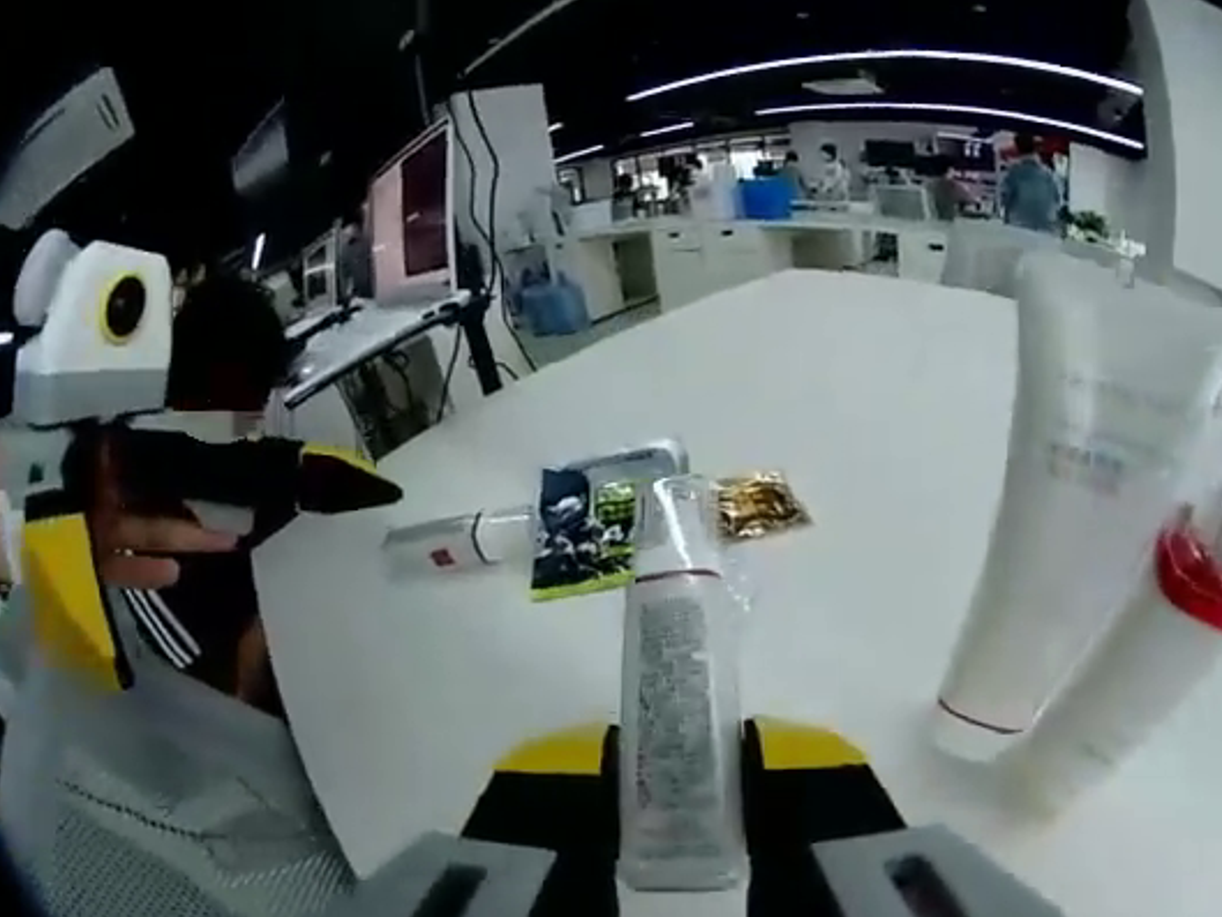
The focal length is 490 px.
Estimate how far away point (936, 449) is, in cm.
35.2
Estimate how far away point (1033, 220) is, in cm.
239.6
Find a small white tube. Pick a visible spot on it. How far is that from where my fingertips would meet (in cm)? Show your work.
Where the fingertips would meet: pixel (727, 707), depth ≈ 12.8 cm
Small white tube: pixel (682, 844), depth ≈ 8.1 cm
Ahead = object depth - fingertip depth = 8.1 - 12.8 = -4.7 cm
Right of the fingertips ≈ -1.2 cm
Down from the fingertips ≈ 1.2 cm
Total distance = sqrt(ahead^2 + right^2 + down^2) = sqrt((-4.7)^2 + (-1.2)^2 + 1.2^2) = 5.0 cm
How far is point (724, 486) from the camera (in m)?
0.35
